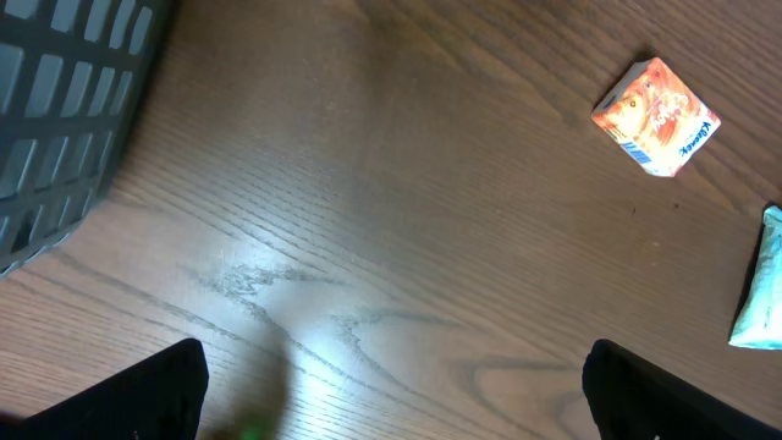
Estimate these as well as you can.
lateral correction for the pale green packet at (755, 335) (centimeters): right by 34.0
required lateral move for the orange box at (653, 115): right
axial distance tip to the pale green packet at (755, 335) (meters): 0.215
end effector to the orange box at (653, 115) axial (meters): 0.212
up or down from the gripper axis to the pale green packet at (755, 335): down
